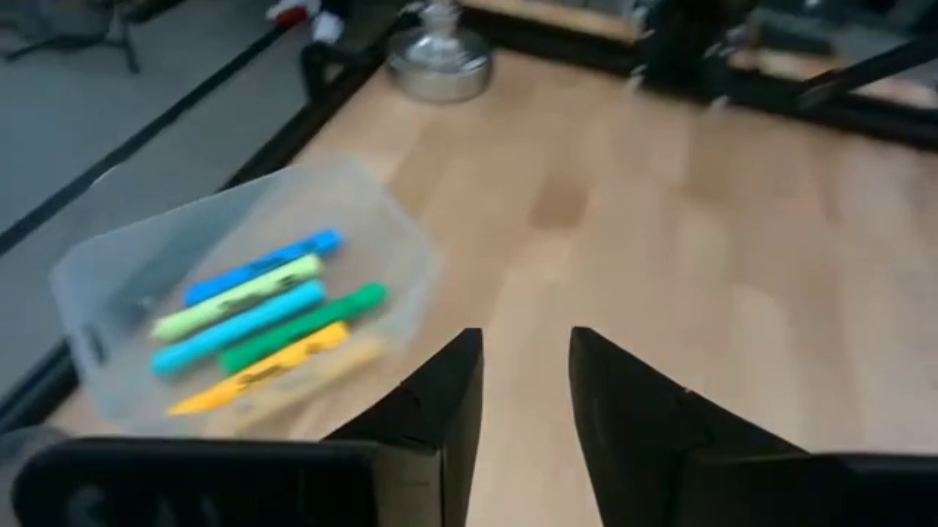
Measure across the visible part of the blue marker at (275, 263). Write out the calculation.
Real size ≈ 12.3 cm
Opposite edges: (185, 301), (342, 235)
Apparent size = √((342 - 185)² + (301 - 235)²) = 170 px
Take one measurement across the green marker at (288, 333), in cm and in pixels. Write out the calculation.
Real size ≈ 12.2 cm
Opposite edges: (221, 365), (386, 289)
Apparent size = √((386 - 221)² + (365 - 289)²) = 182 px
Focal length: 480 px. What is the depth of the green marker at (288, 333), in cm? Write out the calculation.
Depth = focal length · real size / apparent size = 480 · 12.2 / 182 = 32.2 cm
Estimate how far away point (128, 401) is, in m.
0.30
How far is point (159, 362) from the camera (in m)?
0.31
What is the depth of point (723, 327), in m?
0.39
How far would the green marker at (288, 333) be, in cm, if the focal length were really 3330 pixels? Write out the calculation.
Depth = focal length · real size / apparent size = 3330 · 12.2 / 182 = 223.2 cm
